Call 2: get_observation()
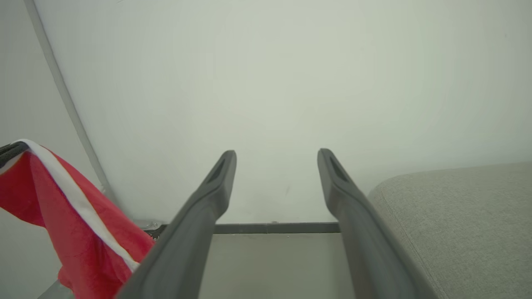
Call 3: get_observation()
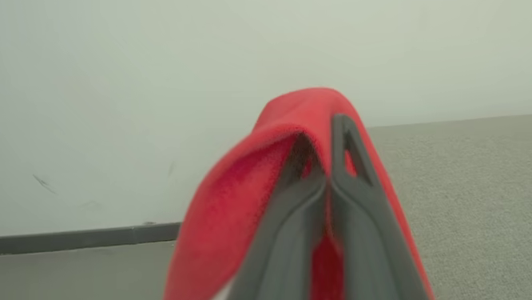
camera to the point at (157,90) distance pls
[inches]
31.4
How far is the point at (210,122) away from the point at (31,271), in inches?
19.7
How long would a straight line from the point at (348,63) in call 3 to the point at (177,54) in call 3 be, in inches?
13.1
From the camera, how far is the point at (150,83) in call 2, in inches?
26.0
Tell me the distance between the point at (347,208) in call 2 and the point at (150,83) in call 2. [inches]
29.3
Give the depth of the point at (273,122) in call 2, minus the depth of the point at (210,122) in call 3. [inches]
-7.4
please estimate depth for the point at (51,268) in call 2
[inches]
24.6
